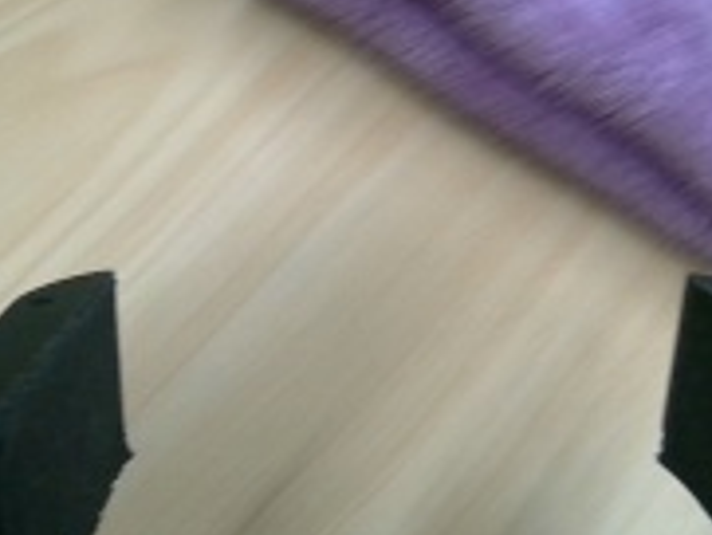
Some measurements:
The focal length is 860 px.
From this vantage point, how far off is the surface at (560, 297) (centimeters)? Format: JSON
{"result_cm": 15.5}
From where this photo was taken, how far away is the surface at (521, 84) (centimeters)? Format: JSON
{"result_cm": 16.7}
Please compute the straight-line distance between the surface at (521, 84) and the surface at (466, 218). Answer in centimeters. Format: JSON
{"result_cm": 2.9}
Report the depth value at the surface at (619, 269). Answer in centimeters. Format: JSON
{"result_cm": 15.9}
